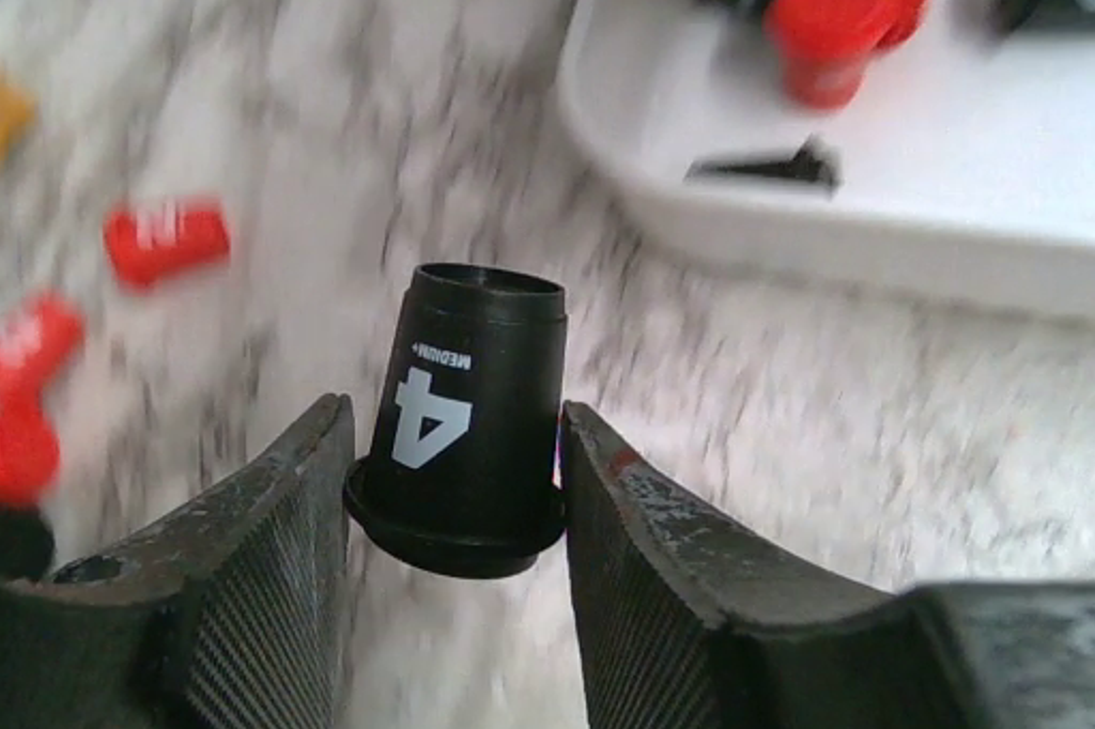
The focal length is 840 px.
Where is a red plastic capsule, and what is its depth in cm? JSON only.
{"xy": [159, 240], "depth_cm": 32.3}
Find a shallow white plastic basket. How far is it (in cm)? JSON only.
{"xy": [995, 154], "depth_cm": 26.8}
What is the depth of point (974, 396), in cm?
24.1
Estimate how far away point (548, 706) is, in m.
0.24
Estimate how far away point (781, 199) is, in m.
0.22
